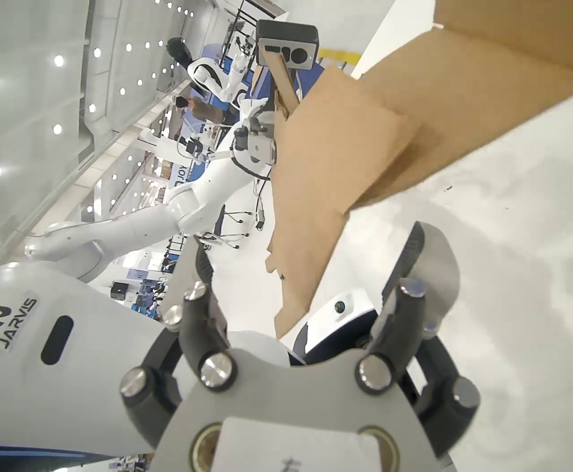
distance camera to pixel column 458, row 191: 11.5 inches.
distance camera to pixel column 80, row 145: 169.4 inches.
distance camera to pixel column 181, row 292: 3.5 inches.
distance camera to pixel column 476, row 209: 10.5 inches.
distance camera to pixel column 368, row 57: 21.7 inches.
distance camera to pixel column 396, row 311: 2.8 inches.
